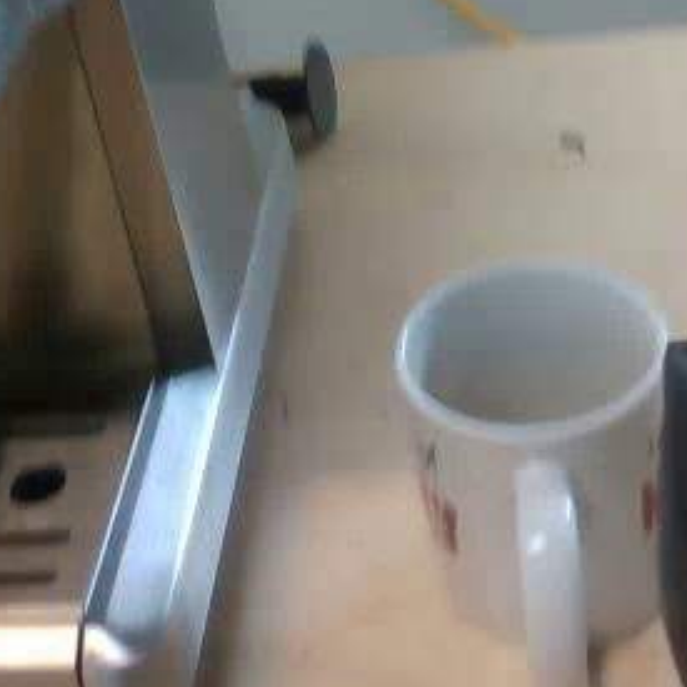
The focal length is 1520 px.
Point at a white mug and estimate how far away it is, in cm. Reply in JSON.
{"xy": [528, 360], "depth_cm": 51.6}
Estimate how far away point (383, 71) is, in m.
0.83
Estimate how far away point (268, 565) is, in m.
0.54
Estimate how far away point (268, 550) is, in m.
0.55
